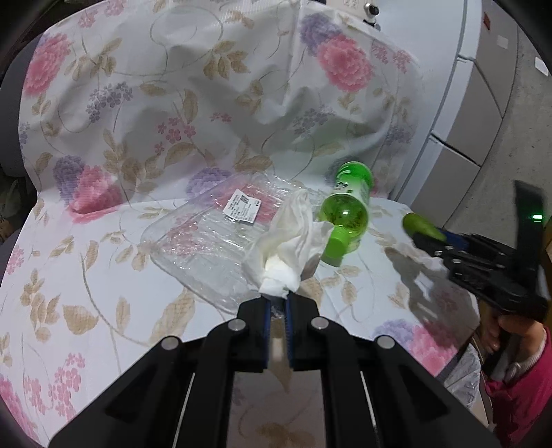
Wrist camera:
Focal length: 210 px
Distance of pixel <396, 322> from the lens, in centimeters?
19.0 centimeters

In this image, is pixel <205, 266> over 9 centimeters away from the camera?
Yep

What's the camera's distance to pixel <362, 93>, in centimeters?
28.8 centimeters

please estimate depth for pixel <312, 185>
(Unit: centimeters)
38.6 centimeters

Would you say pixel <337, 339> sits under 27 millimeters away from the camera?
Nope

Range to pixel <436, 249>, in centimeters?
16.8 centimeters

